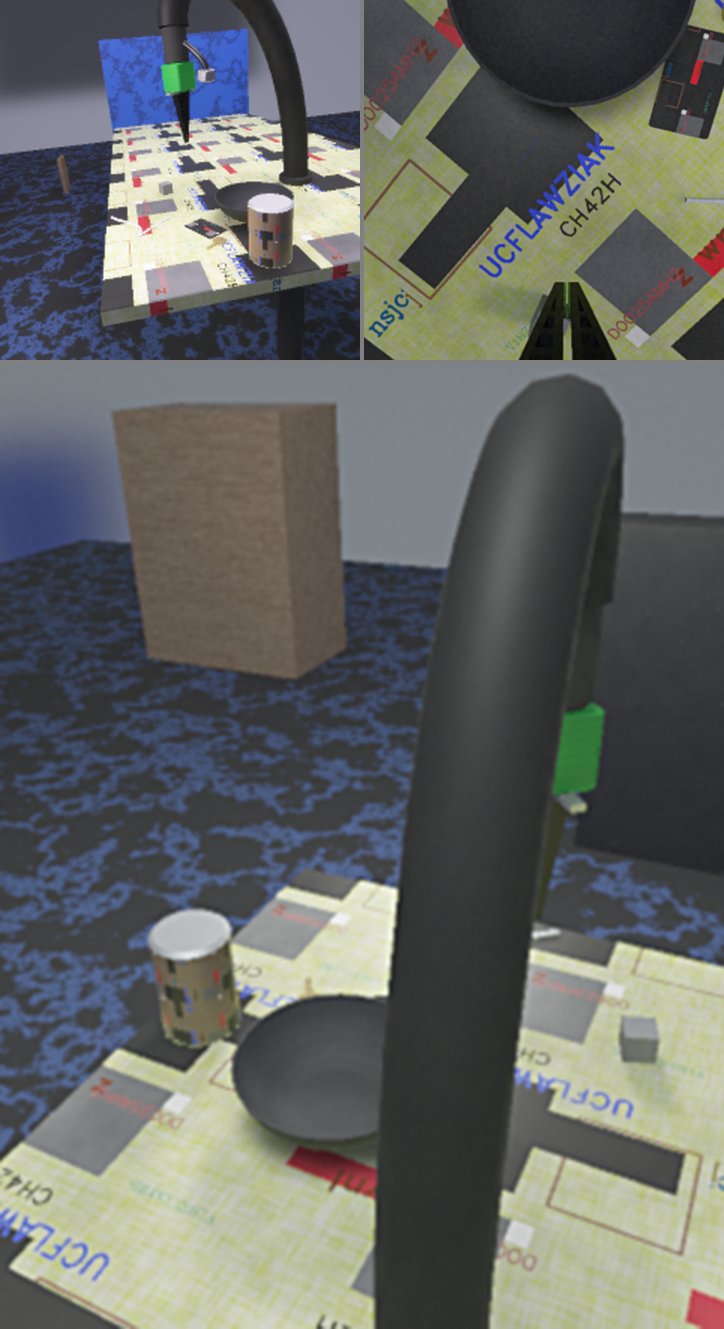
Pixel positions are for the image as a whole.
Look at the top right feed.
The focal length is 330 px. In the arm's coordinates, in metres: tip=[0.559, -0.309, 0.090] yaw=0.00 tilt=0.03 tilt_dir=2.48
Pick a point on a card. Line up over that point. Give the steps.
Card: pixel (694, 83)
Where the gripper would land: (570, 210)
Error right in the image ≈ 0.106 m
Error up in the image ≈ 0.111 m
Image right, in the arm's axes = (cos(yaw), sin(yaw)) = (cos(0.00), sin(0.00)) = (1.000, 0.000)
Image up, in the arm's axes = (-sin(yaw), cos(yaw)) = (0.000, 1.000)
Move = error right × image right + error up × image up = 0.106 × (1.000, 0.000) + 0.111 × (0.000, 1.000) = (0.106, 0.111) m
Target = tip + move = (0.559, -0.309) + (0.106, 0.111) = (0.665, -0.198) m
Distance to move = √(0.106² + 0.111²) = 0.153 m
Lined up already (within 0.02 m)? 0.153 ≥ 0.02, so no
